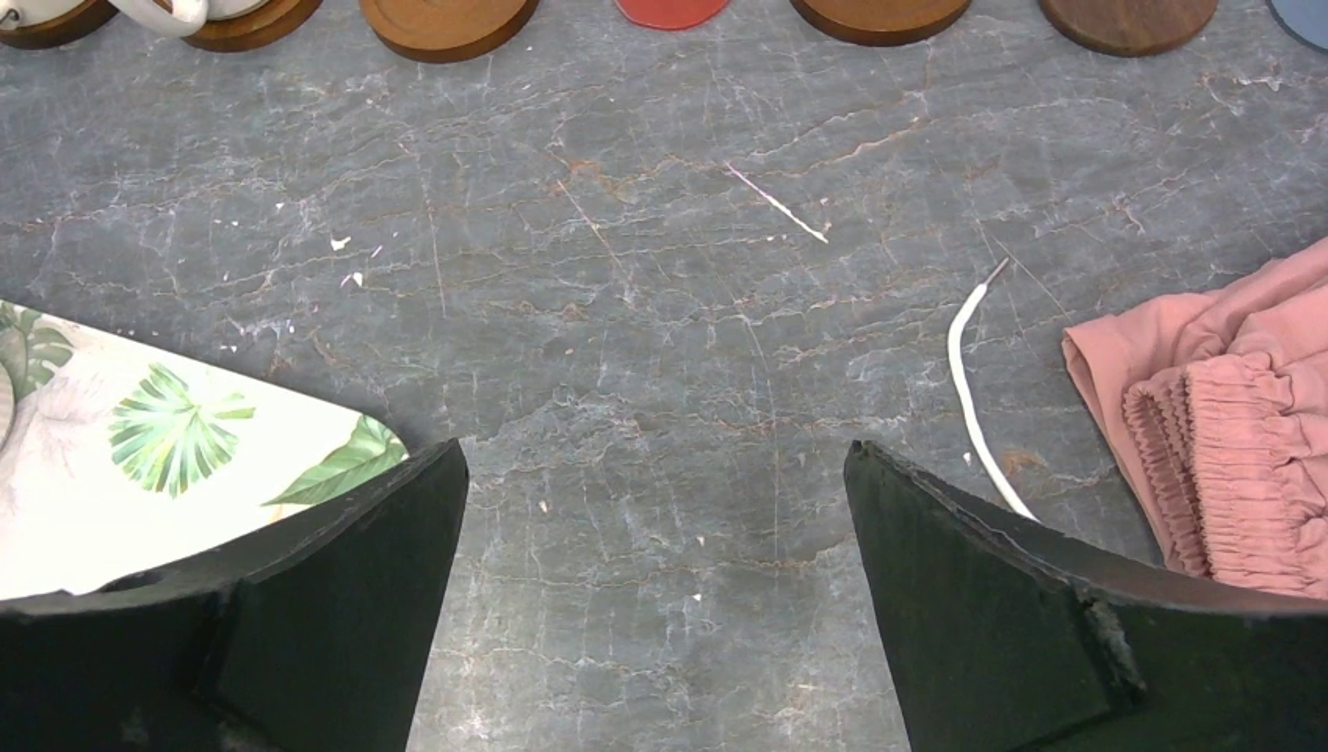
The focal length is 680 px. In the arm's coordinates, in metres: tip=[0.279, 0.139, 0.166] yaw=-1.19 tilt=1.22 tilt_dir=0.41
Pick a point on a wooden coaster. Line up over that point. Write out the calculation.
Wooden coaster: pixel (431, 30)
Where the gripper would land: (691, 533)
Gap right in the image ≈ -0.144 m
Gap up in the image ≈ 0.284 m
Image right, in the arm's axes = (cos(yaw), sin(yaw)) = (cos(-1.19), sin(-1.19)) = (0.372, -0.928)
Image up, in the arm's axes = (-sin(yaw), cos(yaw)) = (0.928, 0.372)
Move = gap right × image right + gap up × image up = -0.144 × (0.372, -0.928) + 0.284 × (0.928, 0.372) = (0.210, 0.239) m
New position = tip + move = (0.279, 0.139) + (0.210, 0.239) = (0.489, 0.378) m
Distance to move = √(0.210² + 0.239²) = 0.318 m
Already lined up (within 0.02 m)? 0.318 ≥ 0.02, so no
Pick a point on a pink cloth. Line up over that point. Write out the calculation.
Pink cloth: pixel (1197, 368)
Where the gripper would land: (691, 533)
Gap right in the image ≈ 0.196 m
Gap up in the image ≈ 0.053 m
Image right, in the arm's axes = (cos(yaw), sin(yaw)) = (cos(-1.19), sin(-1.19)) = (0.372, -0.928)
Image up, in the arm's axes = (-sin(yaw), cos(yaw)) = (0.928, 0.372)
Move = gap right × image right + gap up × image up = 0.196 × (0.372, -0.928) + 0.053 × (0.928, 0.372) = (0.122, -0.162) m
New position = tip + move = (0.279, 0.139) + (0.122, -0.162) = (0.401, -0.023) m
Distance to move = √(0.122² + (-0.162)²) = 0.203 m
Already lined up (within 0.02 m)? 0.203 ≥ 0.02, so no
